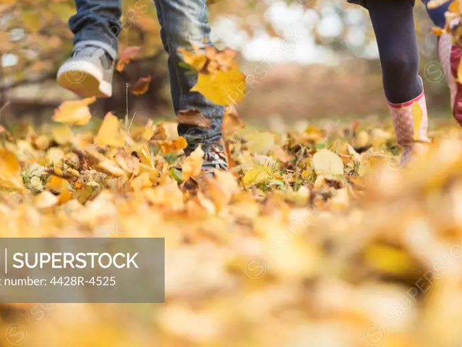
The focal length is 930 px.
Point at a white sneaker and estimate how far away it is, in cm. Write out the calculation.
Position in the image: (87, 73)
Edges: (58, 71), (113, 73)
Apparent size = √((113 − 58)² + (73 − 71)²) = 55 px
Physical size ≈ 10.8 cm
Distance from the camera = focal length × physical size ÷ apparent size = 930 × 10.8 ÷ 55 = 182.6 cm
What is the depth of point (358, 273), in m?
1.267
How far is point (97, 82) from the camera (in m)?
1.848
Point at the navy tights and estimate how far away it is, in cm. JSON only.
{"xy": [403, 28], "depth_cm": 211.9}
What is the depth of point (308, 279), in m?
1.277
